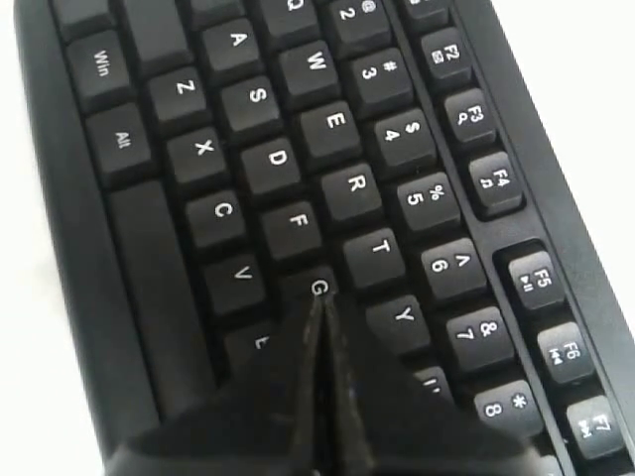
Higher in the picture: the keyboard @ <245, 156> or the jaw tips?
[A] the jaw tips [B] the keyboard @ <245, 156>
B
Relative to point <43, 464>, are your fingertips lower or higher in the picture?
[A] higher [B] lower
A
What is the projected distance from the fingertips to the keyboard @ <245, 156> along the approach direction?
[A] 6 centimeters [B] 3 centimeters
B
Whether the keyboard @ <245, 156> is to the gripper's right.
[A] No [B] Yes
A
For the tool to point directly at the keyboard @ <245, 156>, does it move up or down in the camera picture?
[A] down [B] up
B
